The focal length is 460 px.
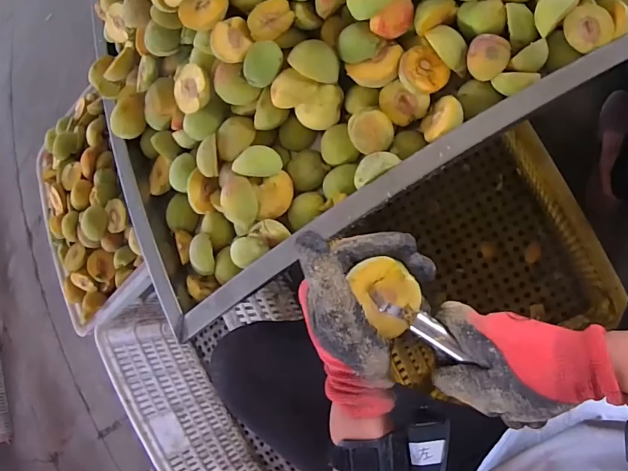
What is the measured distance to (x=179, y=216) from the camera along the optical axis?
2.075 feet

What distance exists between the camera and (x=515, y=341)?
0.275 m

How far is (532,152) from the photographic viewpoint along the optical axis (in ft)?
1.944

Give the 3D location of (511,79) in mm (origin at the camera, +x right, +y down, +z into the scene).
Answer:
(196, -168, 432)

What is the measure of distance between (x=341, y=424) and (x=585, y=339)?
193 mm

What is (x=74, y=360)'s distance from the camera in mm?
1329

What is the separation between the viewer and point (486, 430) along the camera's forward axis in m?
0.420

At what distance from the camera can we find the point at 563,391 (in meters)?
0.245

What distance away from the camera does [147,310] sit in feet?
3.280

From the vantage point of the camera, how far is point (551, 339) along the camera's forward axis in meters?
0.266

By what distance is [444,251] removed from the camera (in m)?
0.870

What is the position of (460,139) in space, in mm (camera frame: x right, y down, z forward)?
(144, -99, 443)

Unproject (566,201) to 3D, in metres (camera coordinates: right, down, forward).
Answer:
(0.333, -0.050, 0.552)

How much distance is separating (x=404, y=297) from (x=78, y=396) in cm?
137.3
